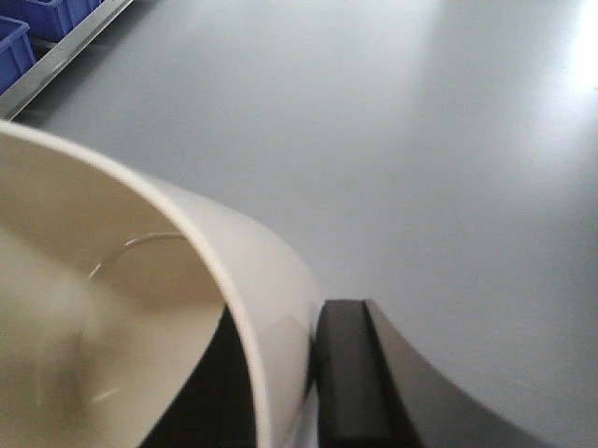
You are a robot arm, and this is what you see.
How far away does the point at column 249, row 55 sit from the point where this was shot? The point at column 249, row 55 sits about 199.6 cm away.
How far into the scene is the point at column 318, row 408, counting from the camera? About 8.6 cm.
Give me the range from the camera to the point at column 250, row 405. Looks like 8.0 cm.
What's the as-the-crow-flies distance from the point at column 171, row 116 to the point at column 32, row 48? Straight line: 60.0 cm.
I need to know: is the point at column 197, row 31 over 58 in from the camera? yes
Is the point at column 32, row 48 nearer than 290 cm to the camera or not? yes
